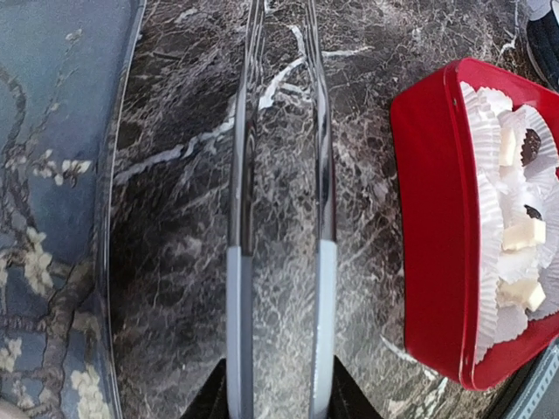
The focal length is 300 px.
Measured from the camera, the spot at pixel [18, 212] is 11.8 cm away.
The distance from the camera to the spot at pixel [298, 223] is 15.7 cm.
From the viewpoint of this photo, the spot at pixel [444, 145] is 13.0 cm away.
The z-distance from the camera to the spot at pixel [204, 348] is 14.4 cm.
